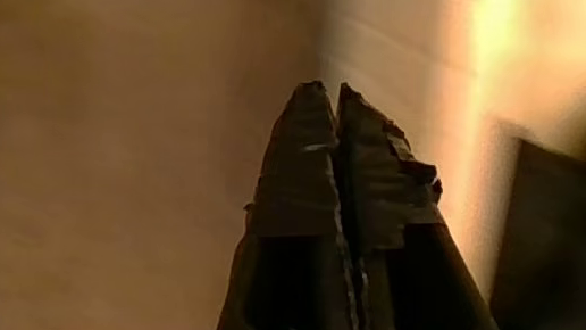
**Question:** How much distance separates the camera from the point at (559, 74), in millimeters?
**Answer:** Roughly 352 mm from the viewpoint.

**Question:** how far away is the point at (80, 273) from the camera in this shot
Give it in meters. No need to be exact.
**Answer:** It's about 0.62 m away.

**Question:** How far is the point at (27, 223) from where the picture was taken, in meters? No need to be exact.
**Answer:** Roughly 0.60 m.

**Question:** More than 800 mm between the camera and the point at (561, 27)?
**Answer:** no

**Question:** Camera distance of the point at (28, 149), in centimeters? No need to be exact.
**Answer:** The camera is 58 cm from the point at (28, 149).

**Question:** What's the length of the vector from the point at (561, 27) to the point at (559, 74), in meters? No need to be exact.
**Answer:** Close to 0.02 m.

